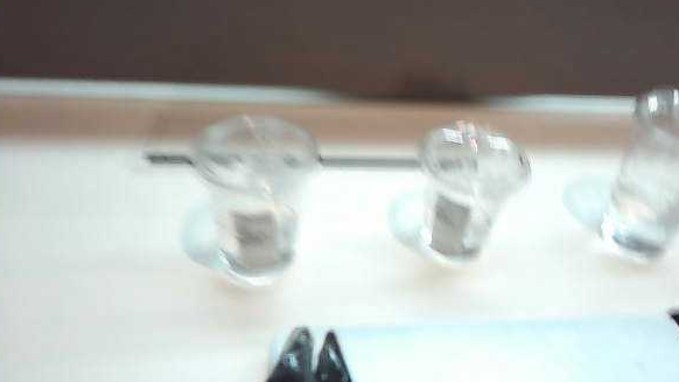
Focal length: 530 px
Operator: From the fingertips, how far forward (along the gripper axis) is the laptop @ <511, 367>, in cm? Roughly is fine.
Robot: 20
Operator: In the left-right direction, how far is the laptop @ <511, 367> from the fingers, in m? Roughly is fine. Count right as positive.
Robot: 0.11
